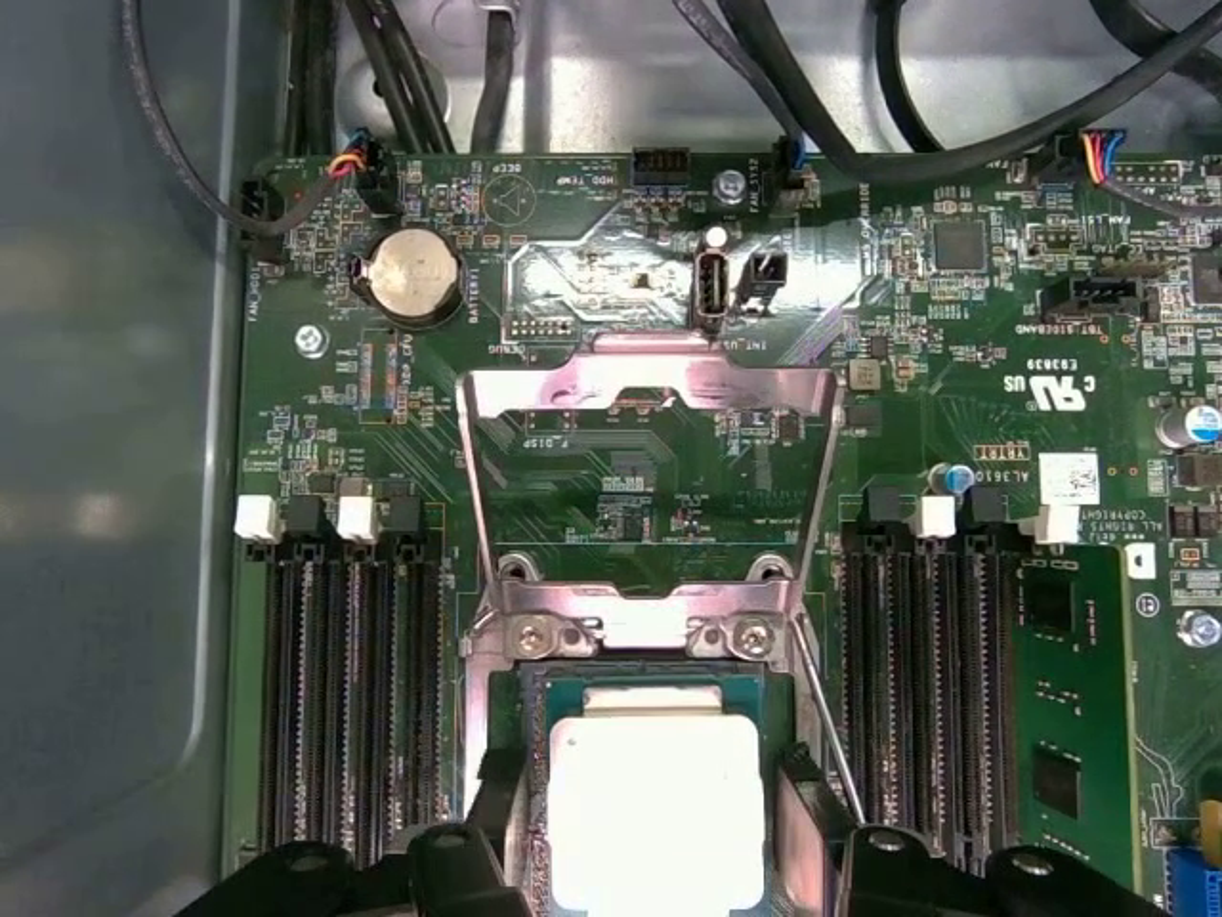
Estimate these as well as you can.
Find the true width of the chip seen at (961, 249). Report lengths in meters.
About 0.01 meters across.

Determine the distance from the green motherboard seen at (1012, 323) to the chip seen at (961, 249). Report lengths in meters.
Straight line: 0.02 meters.

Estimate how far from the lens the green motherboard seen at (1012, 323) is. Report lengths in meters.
I'd say 0.17 meters.

